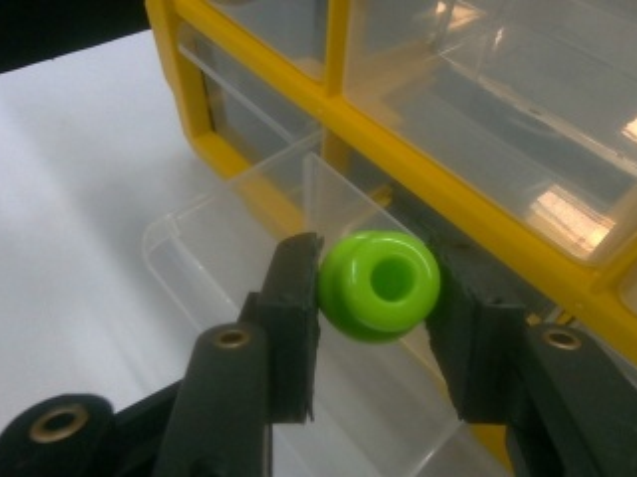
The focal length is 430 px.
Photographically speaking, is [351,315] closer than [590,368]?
No

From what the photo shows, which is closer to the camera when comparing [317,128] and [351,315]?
[351,315]

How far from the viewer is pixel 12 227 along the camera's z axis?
0.280m

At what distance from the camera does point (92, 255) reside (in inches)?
10.60

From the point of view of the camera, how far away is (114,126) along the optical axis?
1.116 ft

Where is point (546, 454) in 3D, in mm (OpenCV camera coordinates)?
(33, 31, 60)

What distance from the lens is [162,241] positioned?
27.8cm

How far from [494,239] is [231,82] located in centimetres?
15.5

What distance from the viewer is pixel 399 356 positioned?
0.237 m

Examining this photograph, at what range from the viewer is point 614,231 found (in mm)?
119

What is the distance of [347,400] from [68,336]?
15.4cm

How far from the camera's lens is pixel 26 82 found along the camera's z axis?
36.7cm

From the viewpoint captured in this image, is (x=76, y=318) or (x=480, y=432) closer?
(x=480, y=432)

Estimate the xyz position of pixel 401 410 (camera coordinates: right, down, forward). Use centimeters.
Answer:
(4.3, 8.8, 22.0)

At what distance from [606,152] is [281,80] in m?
0.133

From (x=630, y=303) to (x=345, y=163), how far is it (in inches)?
4.72

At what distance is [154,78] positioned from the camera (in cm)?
37.9
